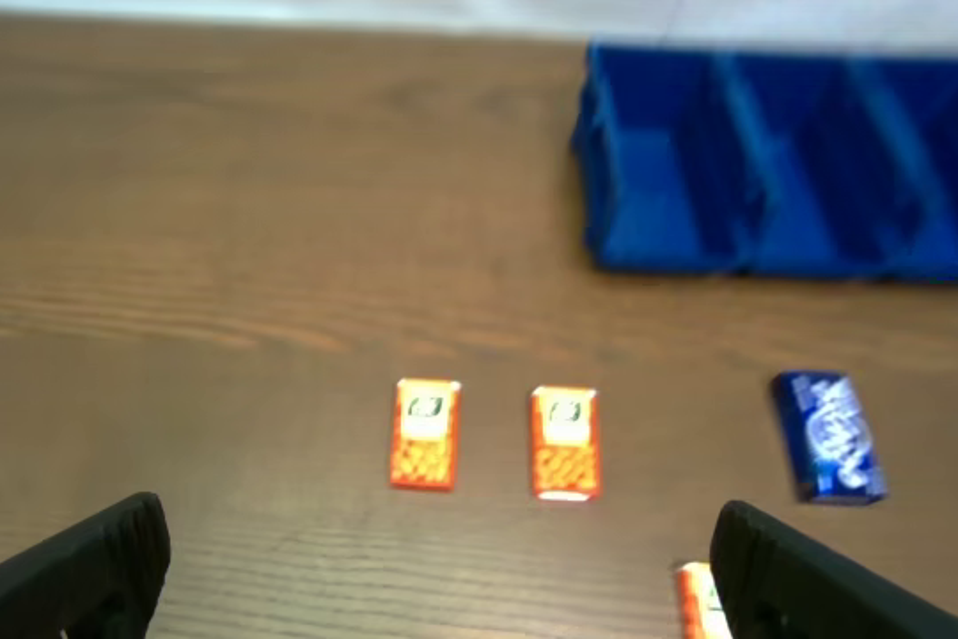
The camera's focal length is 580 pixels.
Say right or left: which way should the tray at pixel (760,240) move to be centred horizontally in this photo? Left
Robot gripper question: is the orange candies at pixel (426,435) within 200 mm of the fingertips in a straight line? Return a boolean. False
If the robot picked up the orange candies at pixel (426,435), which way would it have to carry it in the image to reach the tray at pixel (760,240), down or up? Up
